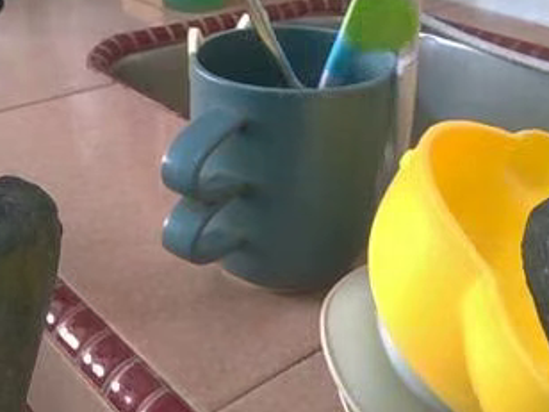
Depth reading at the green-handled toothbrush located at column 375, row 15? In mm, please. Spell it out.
two hundred seventy-one millimetres

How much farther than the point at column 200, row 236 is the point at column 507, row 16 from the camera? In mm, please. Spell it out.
four hundred fifty millimetres

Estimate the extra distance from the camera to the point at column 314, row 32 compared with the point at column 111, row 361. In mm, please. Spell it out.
fifty-one millimetres

